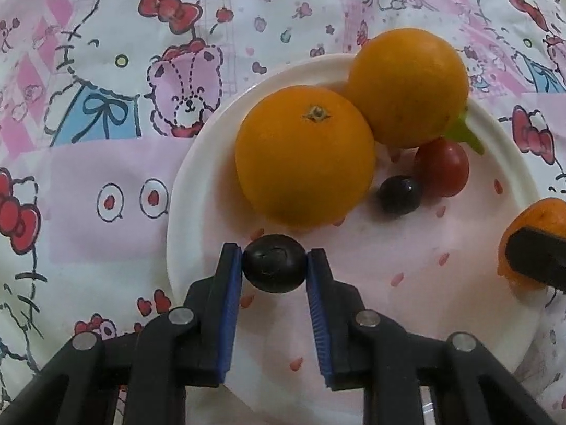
### To bring the tomato near column 441, row 164 into the middle of the view after focusing on the orange near column 305, row 159, should I tell the operator to pan right or left? Answer in JSON.
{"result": "right"}

### If the orange near column 305, row 159's image x-coordinate (increasing rightward) were mistakenly reported using the tomato near column 441, row 164's, would the value be too large or too small? Answer in JSON.
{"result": "too large"}

